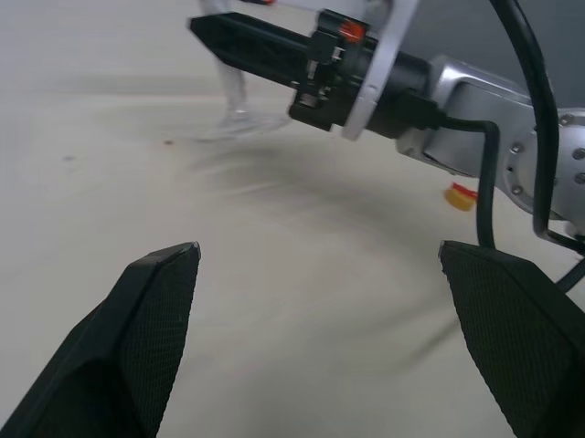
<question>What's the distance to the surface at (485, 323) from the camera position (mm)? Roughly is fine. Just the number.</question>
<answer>80</answer>
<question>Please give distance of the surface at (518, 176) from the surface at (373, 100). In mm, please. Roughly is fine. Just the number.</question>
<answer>92</answer>
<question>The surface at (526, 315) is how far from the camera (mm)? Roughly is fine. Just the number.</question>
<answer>67</answer>
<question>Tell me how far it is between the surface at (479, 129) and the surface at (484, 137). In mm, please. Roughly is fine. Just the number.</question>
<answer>17</answer>
